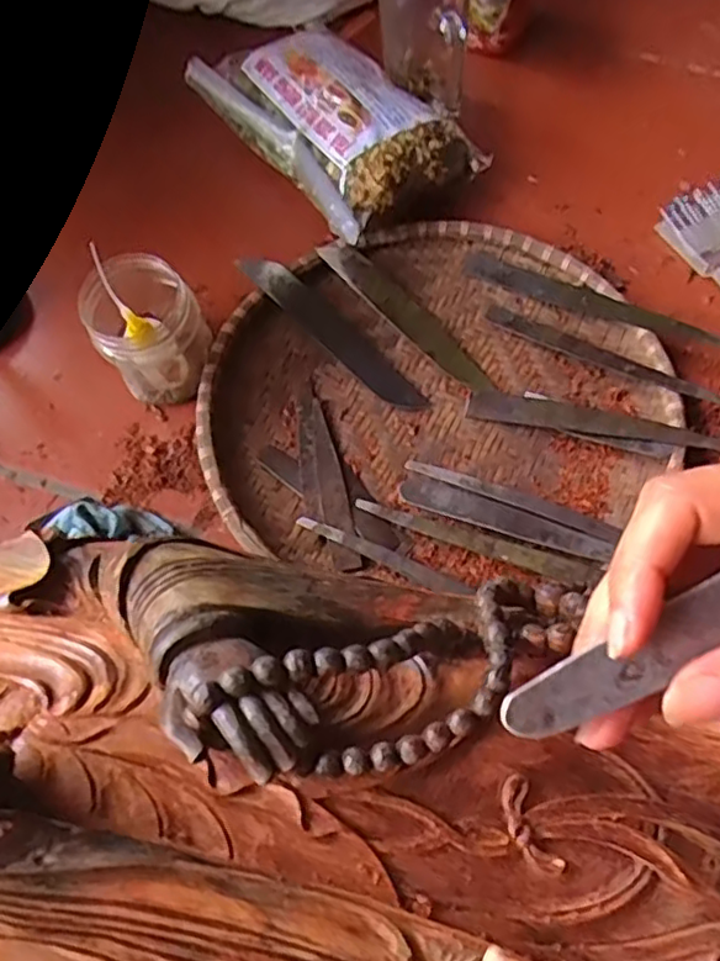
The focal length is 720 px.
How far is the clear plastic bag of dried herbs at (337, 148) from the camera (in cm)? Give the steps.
Edge pixels: (192, 56), (365, 230)
Real span: about 20.8 cm
Span in the image = sqrt((365 - 192)^2 + (230 - 56)^2) = 245 px
Distance from the camera = focal length * real span / span in the image = 720 * 20.8 / 245 = 61.1 cm
